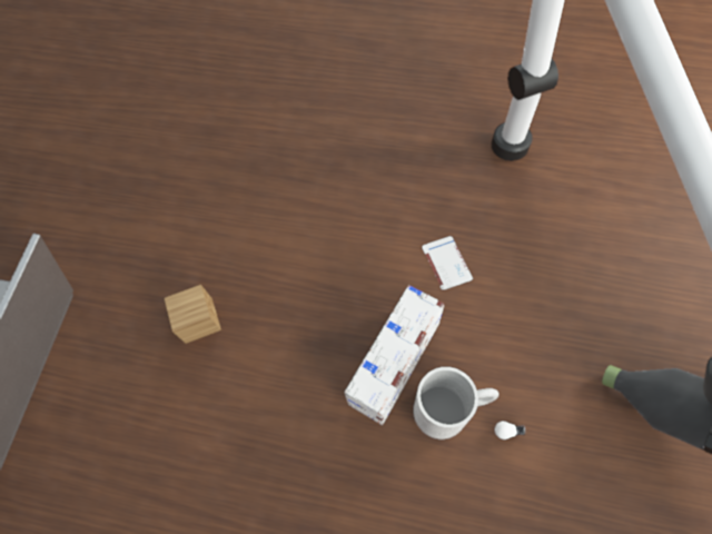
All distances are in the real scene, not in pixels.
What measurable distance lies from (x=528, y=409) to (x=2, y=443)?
2.490 feet

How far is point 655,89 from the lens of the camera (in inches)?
21.76

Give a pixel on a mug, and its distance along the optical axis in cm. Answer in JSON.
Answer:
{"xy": [447, 402], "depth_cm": 77.8}

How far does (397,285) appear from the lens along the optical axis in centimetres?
86.7

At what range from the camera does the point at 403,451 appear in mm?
756

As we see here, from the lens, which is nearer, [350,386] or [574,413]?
[350,386]

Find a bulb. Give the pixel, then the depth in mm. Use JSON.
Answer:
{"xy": [508, 429], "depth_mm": 740}

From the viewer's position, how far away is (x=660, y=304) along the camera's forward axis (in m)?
0.831

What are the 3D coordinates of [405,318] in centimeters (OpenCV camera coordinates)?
(7.0, 7.3, 75.0)

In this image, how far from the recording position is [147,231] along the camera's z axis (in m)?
0.935

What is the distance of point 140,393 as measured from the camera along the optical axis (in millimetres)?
811

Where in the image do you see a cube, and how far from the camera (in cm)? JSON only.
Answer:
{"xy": [191, 314], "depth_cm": 80.0}

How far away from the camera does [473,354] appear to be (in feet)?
2.662

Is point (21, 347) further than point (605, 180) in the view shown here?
No

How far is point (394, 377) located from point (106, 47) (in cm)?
96.1

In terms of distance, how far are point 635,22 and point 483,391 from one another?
0.461 metres

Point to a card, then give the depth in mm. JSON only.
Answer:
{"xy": [446, 263], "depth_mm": 879}

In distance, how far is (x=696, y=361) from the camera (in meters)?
0.790

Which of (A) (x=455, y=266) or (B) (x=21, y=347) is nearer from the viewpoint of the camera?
(B) (x=21, y=347)

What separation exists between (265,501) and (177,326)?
28.2 cm

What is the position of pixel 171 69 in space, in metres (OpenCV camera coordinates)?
(-0.385, -0.412, 1.103)
